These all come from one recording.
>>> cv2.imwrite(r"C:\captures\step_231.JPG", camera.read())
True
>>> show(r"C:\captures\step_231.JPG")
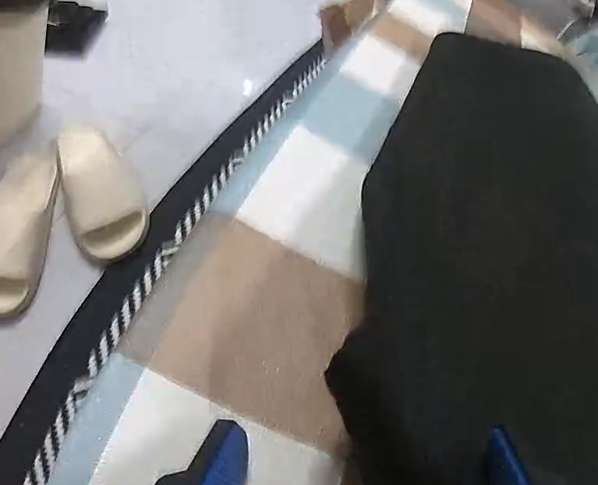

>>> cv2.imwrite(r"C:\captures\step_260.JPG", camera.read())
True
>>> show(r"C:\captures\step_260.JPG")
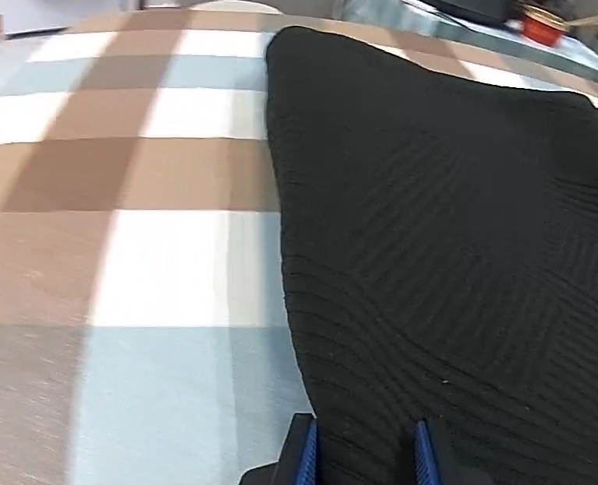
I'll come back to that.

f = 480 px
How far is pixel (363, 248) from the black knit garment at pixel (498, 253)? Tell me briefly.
Approximately 2.4 inches.
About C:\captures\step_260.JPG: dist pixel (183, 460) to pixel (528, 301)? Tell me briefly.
Close to 5.6 inches.
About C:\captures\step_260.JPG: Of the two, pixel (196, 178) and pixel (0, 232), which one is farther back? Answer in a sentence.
It would be pixel (196, 178).
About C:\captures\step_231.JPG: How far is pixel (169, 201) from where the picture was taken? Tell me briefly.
About 35.0 inches.
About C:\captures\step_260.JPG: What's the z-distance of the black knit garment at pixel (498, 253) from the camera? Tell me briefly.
7.6 inches from the camera.
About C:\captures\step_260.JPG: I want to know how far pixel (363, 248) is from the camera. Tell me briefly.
7.1 inches or so.
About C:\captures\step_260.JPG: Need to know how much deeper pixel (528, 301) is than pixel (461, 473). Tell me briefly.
3.4 inches behind.
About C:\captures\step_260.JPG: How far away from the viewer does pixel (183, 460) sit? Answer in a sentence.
I'd say 5.7 inches.
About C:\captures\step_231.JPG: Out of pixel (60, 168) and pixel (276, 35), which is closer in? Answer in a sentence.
Pretty sure it's pixel (60, 168).
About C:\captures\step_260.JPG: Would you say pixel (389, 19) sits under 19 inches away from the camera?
no
